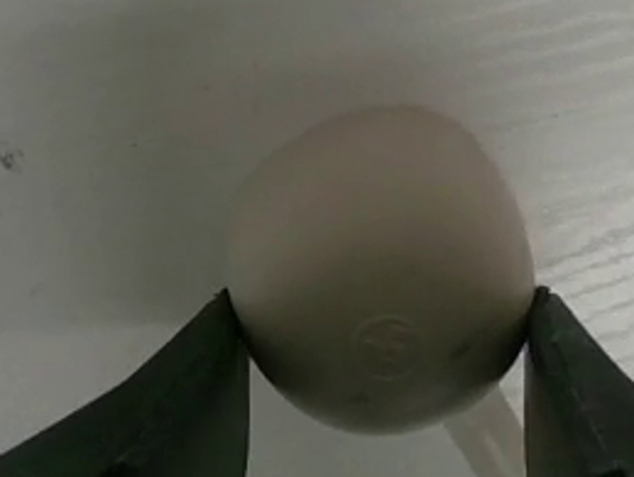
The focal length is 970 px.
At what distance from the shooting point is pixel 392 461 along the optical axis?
0.176m

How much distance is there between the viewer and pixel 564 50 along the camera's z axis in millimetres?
144

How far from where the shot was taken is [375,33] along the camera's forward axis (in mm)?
143

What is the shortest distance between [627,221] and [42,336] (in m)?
0.098

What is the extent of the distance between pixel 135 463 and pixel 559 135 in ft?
0.290

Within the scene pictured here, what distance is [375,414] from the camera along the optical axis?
0.135 meters

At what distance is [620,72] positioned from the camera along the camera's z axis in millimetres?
145

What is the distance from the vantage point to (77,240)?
15.8 centimetres

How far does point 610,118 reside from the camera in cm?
14.8

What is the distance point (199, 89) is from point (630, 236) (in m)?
0.073

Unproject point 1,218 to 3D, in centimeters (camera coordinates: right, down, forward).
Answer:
(-4.9, -0.3, 15.7)

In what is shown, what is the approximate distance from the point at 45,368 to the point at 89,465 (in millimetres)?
84

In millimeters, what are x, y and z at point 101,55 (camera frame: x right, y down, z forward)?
(-31, -27, 145)

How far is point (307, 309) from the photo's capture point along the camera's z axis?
129 millimetres

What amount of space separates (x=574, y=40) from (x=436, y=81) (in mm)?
22

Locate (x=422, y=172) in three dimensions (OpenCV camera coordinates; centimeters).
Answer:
(1.5, -0.9, 13.2)

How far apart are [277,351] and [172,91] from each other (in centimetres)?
4.3

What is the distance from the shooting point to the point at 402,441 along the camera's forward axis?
174mm
